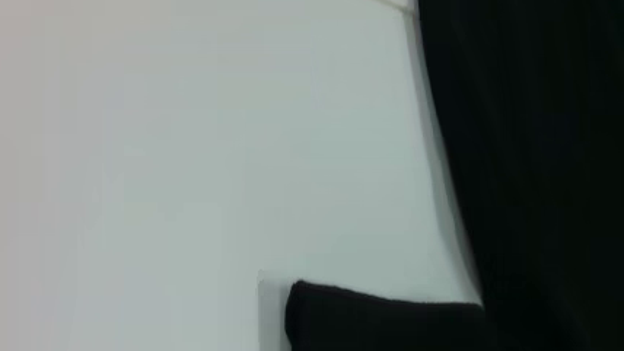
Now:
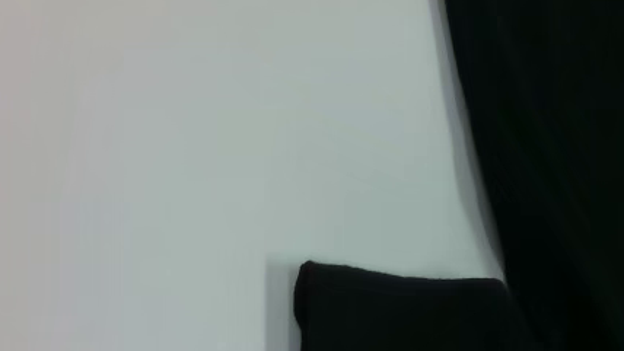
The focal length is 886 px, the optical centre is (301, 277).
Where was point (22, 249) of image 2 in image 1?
[31, 264]
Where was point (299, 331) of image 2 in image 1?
[290, 346]
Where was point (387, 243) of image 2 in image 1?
[371, 267]
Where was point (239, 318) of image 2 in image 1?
[235, 333]
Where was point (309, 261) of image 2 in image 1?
[300, 281]
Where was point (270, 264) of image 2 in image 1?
[263, 283]
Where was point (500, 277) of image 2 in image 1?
[478, 301]
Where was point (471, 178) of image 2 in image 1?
[449, 209]
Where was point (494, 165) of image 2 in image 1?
[471, 197]
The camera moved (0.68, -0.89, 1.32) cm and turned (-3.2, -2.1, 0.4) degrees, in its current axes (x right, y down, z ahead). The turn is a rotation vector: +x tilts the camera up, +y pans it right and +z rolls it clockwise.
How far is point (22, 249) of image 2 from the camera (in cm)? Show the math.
Match in image 1: (31, 264)
Lens distortion: small
Without the rotation = (31, 264) rotated by (3.2, 2.1, -0.4) degrees = (65, 217)
Shift in x = 65 - 22 = 43 px
Pixels from centre = 65 - 301 = -236 px
Depth = (focal length * move right - pixels from centre * move ahead) / shift = (886 * 0.68 - (-236) * 1.32) / 43 = (602.48 - (-311.52)) / 43 = 914 / 43 = 21.3 cm
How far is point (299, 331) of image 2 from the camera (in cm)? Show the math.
Match in image 1: (290, 346)
Lens distortion: small
Without the rotation = (290, 346) rotated by (3.2, 2.1, -0.4) degrees = (323, 296)
Shift in y = 296 - 331 = -35 px
Pixels from centre = 296 - 277 = 19 px
Depth = (focal length * move down - pixels from centre * move ahead) / shift = (886 * (-0.89) - 19 * 1.32) / (-35) = (-788.54 - 25.08) / (-35) = -813.62 / (-35) = 23.2 cm
